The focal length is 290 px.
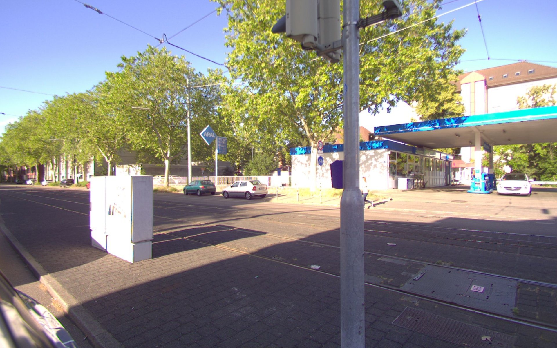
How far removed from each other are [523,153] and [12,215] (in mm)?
49304

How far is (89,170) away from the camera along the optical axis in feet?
208

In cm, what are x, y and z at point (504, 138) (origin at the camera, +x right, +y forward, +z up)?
(2042, 2568, 300)

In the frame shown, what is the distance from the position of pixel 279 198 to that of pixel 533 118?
53.1ft

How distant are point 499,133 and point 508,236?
21123mm

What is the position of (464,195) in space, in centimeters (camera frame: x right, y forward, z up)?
(1243, 1887, -145)

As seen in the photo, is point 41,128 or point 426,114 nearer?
point 426,114

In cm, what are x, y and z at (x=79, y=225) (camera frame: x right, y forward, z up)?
(-582, 867, -152)

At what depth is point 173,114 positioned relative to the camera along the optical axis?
3202 cm

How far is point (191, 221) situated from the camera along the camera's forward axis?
9.19 metres

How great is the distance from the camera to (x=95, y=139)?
44.8m

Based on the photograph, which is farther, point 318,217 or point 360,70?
point 318,217

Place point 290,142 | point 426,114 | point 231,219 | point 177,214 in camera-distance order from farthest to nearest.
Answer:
point 290,142 > point 426,114 > point 177,214 > point 231,219

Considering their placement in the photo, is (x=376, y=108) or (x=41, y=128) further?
(x=41, y=128)

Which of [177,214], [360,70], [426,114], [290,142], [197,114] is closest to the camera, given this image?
[360,70]

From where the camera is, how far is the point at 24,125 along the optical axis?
58.6 metres

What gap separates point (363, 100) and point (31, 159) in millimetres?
86761

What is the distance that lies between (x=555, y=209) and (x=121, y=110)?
3377cm

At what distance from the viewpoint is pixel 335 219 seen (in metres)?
9.34

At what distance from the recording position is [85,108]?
4274 cm

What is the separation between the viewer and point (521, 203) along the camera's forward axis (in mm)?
14693

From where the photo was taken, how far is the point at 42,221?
9.59m

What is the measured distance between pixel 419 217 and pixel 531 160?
4717 cm
